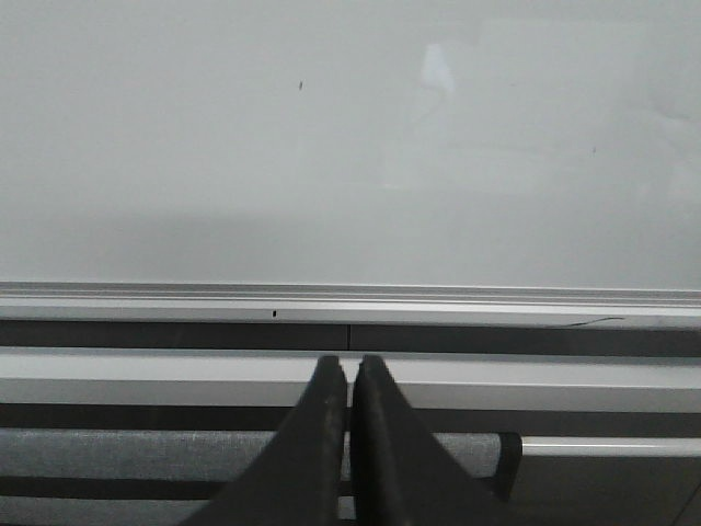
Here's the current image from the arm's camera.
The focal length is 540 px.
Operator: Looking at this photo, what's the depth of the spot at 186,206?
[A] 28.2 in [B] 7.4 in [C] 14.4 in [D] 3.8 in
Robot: B
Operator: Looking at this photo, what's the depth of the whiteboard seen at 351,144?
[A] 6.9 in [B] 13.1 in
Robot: A
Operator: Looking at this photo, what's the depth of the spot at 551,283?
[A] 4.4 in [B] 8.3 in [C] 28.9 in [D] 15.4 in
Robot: B
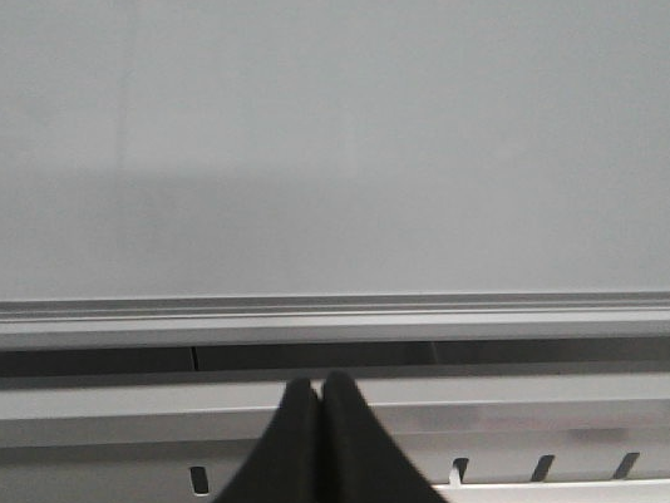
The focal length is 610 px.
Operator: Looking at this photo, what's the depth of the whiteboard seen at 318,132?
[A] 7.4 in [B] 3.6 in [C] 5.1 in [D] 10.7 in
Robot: A
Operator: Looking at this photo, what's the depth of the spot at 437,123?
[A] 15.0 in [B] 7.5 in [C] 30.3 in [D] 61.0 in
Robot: B
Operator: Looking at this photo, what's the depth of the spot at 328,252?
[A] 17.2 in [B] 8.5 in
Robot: B
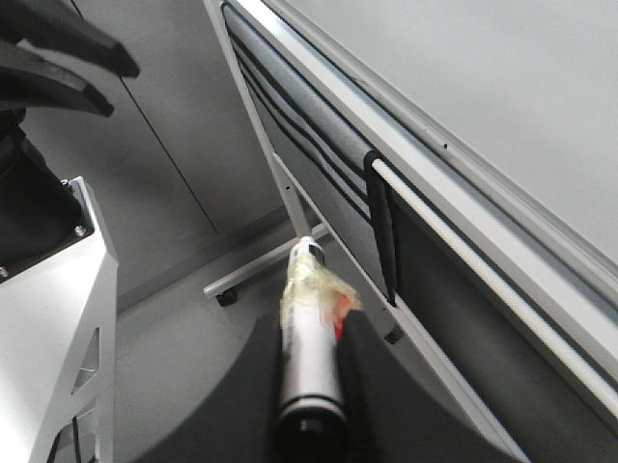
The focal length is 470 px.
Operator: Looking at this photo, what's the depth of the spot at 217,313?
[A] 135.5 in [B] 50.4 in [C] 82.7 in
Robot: B
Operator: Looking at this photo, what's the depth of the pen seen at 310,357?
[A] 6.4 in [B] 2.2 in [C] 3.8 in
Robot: C
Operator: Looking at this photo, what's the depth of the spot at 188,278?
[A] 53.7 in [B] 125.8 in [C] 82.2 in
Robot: A
